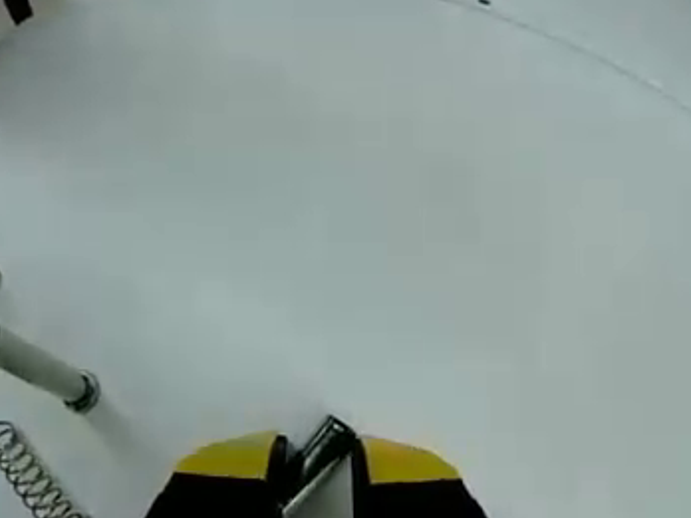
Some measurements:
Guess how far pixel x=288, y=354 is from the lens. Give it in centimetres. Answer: 14 cm
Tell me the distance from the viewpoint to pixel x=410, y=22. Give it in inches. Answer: 11 in
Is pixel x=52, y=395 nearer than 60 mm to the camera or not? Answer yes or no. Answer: No
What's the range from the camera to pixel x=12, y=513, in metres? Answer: 0.10 m
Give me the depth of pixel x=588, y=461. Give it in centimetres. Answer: 12 cm
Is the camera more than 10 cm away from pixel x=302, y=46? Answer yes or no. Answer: Yes
